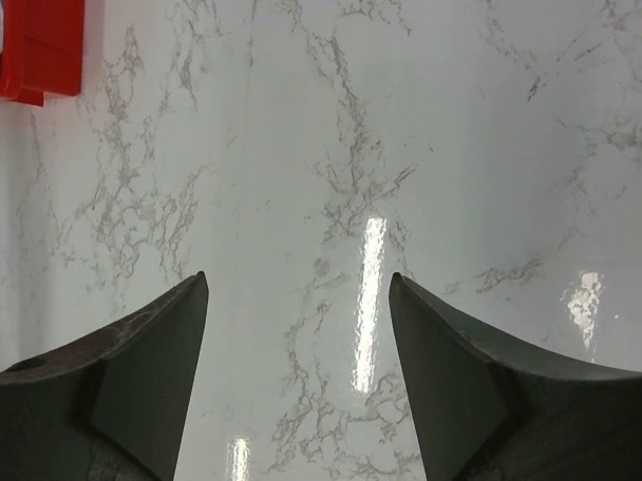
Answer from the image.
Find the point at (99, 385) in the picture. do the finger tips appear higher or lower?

higher

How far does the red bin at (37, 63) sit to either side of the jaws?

25.4 centimetres to the left

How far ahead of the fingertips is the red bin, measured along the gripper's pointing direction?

30.2 centimetres

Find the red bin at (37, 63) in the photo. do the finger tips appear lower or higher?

lower

